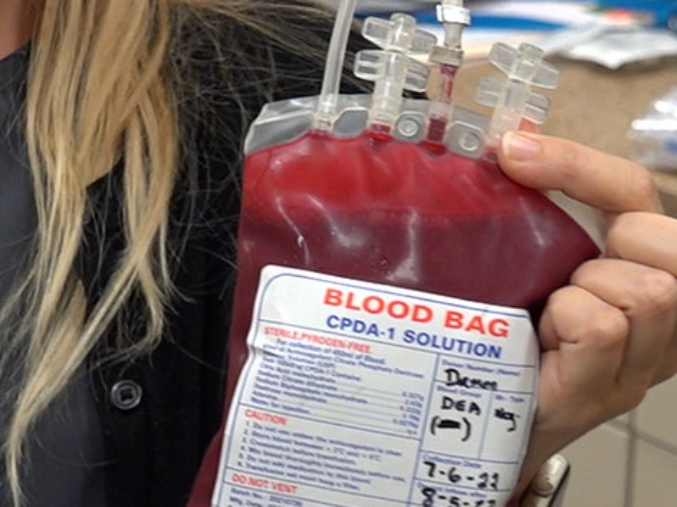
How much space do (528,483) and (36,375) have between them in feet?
0.99

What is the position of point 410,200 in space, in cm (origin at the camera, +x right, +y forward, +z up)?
(3, 90, 2)

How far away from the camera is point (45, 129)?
1189 mm

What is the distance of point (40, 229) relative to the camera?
45.9 inches

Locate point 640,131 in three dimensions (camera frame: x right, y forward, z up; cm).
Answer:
(29, 203, 12)

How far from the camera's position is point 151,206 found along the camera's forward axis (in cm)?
116

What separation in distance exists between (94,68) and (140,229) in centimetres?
11

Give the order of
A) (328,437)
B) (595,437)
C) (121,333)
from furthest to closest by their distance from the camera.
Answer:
(595,437) > (121,333) > (328,437)

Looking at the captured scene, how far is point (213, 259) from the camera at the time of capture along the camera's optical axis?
1.16 metres

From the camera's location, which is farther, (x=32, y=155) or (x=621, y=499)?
(x=621, y=499)

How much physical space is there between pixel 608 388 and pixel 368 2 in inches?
59.3

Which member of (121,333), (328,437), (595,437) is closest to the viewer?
(328,437)

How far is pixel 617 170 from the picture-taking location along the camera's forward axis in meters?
0.92

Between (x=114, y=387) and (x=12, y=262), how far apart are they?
99mm

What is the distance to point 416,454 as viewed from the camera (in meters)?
0.89

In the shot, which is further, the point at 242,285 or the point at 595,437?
the point at 595,437

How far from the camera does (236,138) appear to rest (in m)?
1.19

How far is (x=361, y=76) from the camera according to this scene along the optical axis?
0.93 meters

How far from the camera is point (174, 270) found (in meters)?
1.15

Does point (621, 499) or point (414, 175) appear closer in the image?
point (414, 175)

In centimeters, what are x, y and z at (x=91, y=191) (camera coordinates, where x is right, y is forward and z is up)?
(-14, 117, 3)

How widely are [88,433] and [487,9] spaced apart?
137 centimetres

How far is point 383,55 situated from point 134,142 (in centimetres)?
29
